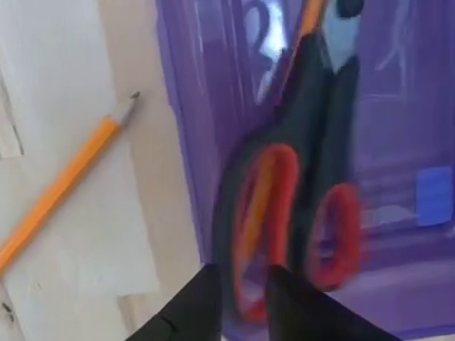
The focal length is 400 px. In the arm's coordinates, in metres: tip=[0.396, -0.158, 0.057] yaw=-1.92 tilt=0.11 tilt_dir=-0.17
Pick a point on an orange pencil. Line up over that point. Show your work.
Orange pencil: pixel (313, 6)
Spot straight below the gripper: (237, 238)
Gap right in the picture ≈ 0.027 m
Gap up in the picture ≈ 0.082 m
Picture right, in the arm's axes = (cos(yaw), sin(yaw)) = (cos(-1.92), sin(-1.92)) = (-0.342, -0.940)
Picture up, in the arm's axes = (-sin(yaw), cos(yaw)) = (0.940, -0.342)
Move = gap right × picture right + gap up × picture up = 0.027 × (-0.342, -0.940) + 0.082 × (0.940, -0.342) = (0.068, -0.053) m
Goal = tip + move = (0.396, -0.158) + (0.068, -0.053) = (0.464, -0.211) m
Distance to move = √(0.068² + (-0.053)²) = 0.086 m
Lined up before the move (within 0.02 m)? 0.086 ≥ 0.02, so no
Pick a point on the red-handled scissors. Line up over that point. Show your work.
Red-handled scissors: pixel (294, 221)
Spot straight below the gripper: (237, 238)
Gap right in the picture ≈ 0.023 m
Gap up in the picture ≈ 0.003 m
Picture right, in the arm's axes = (cos(yaw), sin(yaw)) = (cos(-1.92), sin(-1.92)) = (-0.342, -0.940)
Picture up, in the arm's axes = (-sin(yaw), cos(yaw)) = (0.940, -0.342)
Move = gap right × picture right + gap up × picture up = 0.023 × (-0.342, -0.940) + 0.003 × (0.940, -0.342) = (-0.005, -0.023) m
Goal = tip + move = (0.396, -0.158) + (-0.005, -0.023) = (0.391, -0.181) m
Distance to move = √((-0.005)² + (-0.023)²) = 0.024 m
Lined up before the move (within 0.02 m)? 0.024 ≥ 0.02, so no
